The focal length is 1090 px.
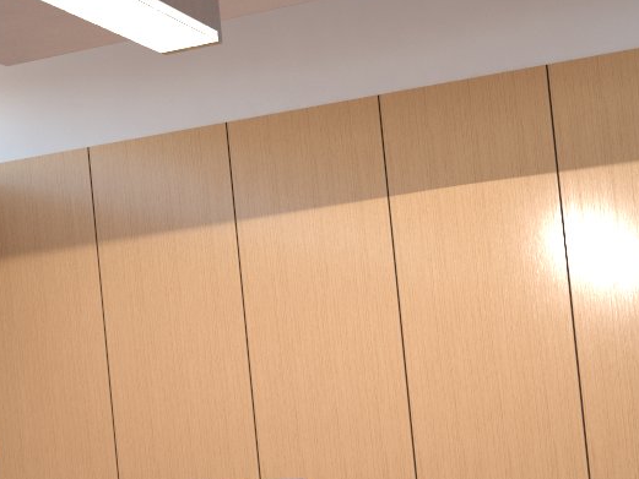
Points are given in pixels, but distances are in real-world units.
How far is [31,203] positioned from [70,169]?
406mm

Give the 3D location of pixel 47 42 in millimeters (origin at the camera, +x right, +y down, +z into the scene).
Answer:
(-1344, -972, 5559)

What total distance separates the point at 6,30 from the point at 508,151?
9.84ft

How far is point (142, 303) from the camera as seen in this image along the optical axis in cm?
758

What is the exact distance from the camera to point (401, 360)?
6.85 metres

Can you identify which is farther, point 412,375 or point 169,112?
point 169,112

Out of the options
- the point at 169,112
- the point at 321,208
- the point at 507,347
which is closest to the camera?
the point at 507,347

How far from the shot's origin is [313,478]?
23.0 feet

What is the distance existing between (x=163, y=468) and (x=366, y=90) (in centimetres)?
290

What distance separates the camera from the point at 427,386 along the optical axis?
6.77 meters

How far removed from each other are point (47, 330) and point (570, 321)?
3.73 meters

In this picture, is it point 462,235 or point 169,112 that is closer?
point 462,235

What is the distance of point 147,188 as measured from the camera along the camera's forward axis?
7.62 metres

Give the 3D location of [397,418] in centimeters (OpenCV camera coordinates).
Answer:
(50, 114, 683)

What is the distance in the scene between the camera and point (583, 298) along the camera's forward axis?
6.45 m

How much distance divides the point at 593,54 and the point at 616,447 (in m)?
2.36

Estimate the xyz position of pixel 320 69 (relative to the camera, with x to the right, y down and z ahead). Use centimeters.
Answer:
(1, -111, 720)

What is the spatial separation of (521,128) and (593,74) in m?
0.52

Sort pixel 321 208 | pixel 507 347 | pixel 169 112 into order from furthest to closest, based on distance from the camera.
pixel 169 112, pixel 321 208, pixel 507 347

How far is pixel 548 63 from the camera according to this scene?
21.8 ft

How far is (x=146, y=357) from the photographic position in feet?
24.7

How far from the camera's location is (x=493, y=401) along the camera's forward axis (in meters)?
6.61
